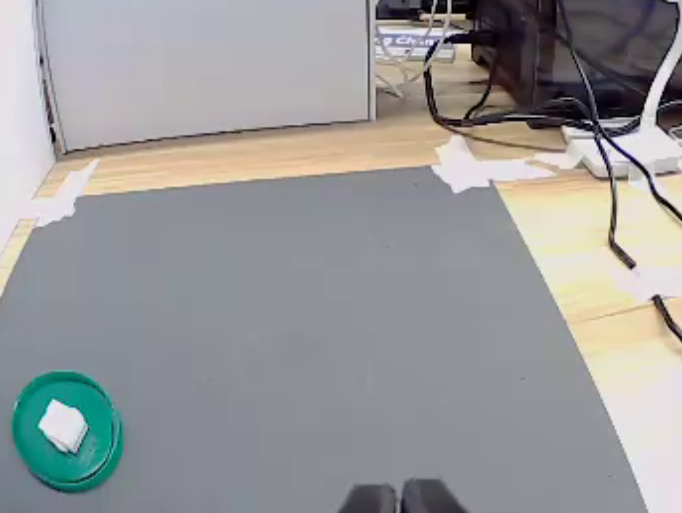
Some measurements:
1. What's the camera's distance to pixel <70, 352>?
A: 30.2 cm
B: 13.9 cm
A
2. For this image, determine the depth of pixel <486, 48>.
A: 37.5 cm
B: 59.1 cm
B
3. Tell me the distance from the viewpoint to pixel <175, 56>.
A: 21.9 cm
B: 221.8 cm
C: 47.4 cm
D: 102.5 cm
C
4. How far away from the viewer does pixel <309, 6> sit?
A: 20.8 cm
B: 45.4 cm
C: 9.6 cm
B
